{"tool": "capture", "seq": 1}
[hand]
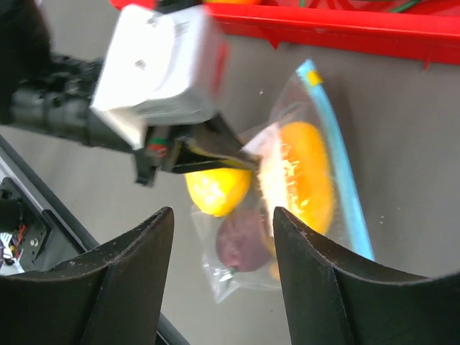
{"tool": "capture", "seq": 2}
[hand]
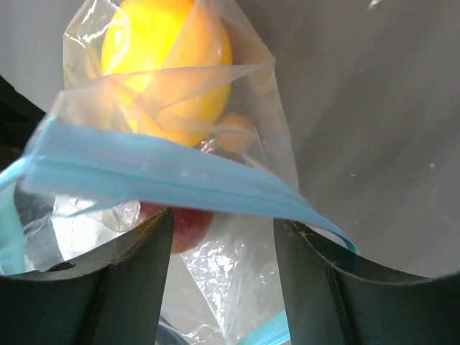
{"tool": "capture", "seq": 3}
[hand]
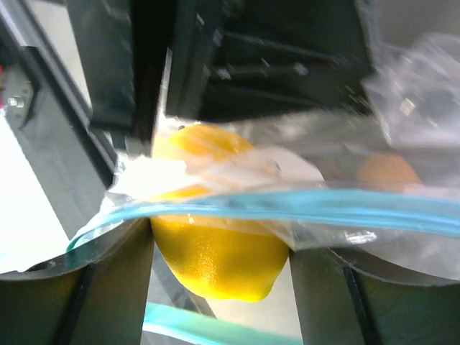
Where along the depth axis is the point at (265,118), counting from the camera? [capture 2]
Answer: It's roughly 0.166 m from the lens.
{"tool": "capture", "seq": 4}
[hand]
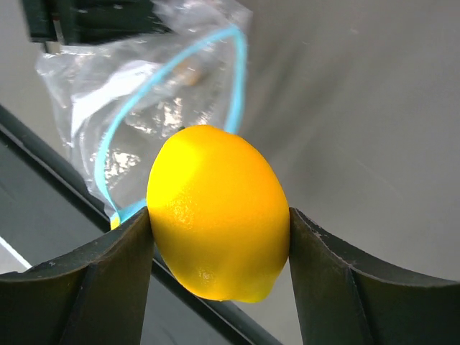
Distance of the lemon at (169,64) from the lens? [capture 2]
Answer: Maybe 0.138 m.
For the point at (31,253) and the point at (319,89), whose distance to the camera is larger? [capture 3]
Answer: Probably the point at (31,253).
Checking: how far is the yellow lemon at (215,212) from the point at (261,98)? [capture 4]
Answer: About 0.144 m apart.
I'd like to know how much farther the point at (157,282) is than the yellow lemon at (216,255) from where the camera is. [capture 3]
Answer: Something like 0.142 m.
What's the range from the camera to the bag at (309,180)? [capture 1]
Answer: Around 0.241 m.
